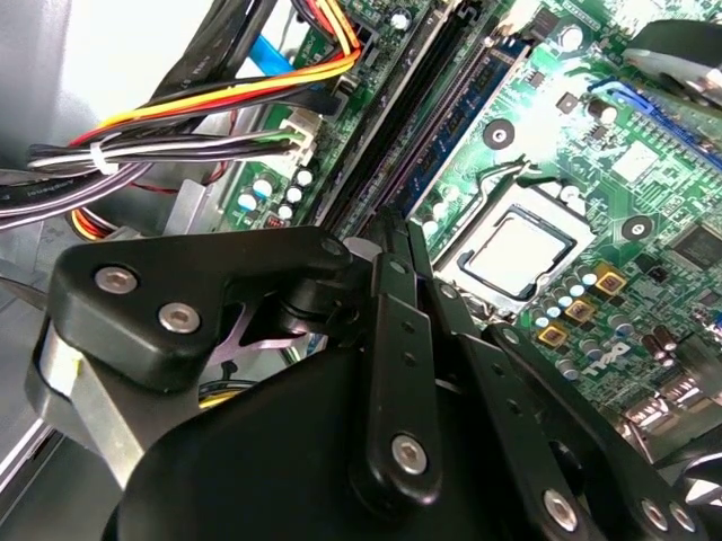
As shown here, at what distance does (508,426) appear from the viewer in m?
0.081

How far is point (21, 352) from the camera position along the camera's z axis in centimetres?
14.7

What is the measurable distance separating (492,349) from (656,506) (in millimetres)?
42

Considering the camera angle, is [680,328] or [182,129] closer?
[182,129]

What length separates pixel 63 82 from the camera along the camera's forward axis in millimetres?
190

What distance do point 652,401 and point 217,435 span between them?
0.255 metres

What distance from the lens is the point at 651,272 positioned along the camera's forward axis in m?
0.191

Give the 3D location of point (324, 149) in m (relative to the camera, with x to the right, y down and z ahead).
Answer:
(-0.014, -0.046, 0.176)

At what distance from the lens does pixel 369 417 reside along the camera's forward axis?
0.070m

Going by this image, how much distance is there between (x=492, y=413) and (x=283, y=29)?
5.94 inches

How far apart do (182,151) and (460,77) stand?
0.325 feet

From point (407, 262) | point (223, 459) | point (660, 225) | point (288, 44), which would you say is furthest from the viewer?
point (660, 225)

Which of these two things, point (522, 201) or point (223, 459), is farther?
point (522, 201)

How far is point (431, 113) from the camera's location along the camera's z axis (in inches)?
6.60

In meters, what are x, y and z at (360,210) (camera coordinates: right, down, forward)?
(0.000, -0.024, 0.189)

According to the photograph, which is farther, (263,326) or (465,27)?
(465,27)

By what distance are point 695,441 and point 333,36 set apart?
21.2cm

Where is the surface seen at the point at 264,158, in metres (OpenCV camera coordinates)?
(-0.032, -0.037, 0.151)

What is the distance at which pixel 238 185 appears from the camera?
7.56 inches

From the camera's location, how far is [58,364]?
7.7cm

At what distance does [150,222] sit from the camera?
21.9 centimetres

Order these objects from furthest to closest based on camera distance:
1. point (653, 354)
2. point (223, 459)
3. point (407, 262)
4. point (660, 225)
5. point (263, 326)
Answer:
point (653, 354)
point (660, 225)
point (407, 262)
point (263, 326)
point (223, 459)

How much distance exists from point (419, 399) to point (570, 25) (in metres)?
0.143
